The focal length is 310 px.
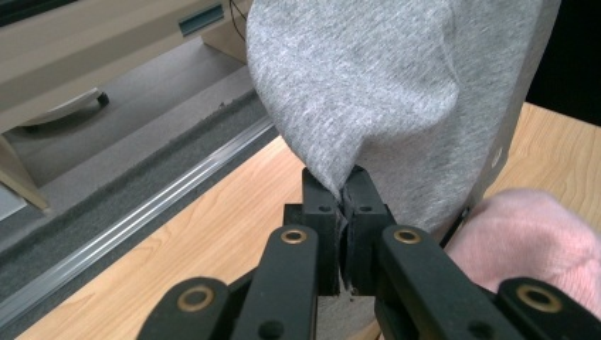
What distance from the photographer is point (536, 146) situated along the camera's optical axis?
0.41m

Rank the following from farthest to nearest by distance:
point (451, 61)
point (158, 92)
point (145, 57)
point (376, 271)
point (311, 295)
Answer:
1. point (158, 92)
2. point (145, 57)
3. point (451, 61)
4. point (376, 271)
5. point (311, 295)

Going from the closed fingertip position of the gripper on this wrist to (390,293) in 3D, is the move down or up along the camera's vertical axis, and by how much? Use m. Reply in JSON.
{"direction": "down", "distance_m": 0.021}

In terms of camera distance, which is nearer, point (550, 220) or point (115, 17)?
point (550, 220)

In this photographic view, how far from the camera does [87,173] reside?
4.110ft

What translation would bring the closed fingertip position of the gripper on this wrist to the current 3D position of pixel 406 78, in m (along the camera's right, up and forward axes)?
(0.030, 0.042, 0.002)

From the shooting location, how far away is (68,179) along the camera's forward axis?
1243 millimetres

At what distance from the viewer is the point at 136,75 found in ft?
5.57

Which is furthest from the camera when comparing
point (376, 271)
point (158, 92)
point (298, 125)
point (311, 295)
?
point (158, 92)

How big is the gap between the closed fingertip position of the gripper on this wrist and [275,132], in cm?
123.1

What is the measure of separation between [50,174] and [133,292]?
4.214ft

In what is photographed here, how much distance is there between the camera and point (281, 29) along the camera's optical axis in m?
0.11

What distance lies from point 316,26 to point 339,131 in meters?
0.04

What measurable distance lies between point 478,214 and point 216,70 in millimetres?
1716

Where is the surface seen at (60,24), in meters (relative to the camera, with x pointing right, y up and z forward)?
(-0.735, 0.444, 0.932)

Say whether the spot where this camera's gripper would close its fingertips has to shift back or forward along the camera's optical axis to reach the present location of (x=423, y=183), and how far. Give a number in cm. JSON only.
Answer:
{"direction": "forward", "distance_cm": 3.9}

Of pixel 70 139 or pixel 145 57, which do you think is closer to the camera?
pixel 145 57

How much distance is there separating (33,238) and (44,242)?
55 millimetres

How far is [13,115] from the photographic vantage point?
37.85 inches

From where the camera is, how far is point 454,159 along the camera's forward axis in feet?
0.51

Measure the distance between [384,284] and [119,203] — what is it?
50.49 inches

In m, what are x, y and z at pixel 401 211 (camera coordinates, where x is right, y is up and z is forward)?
(0.050, -0.021, 0.153)

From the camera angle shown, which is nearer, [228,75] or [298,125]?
[298,125]

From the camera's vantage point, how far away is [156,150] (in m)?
1.30

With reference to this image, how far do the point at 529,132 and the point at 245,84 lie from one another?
135.4 centimetres

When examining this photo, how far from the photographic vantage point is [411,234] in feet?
0.24

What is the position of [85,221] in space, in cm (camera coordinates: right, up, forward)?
(-77.8, -18.7, 110.3)
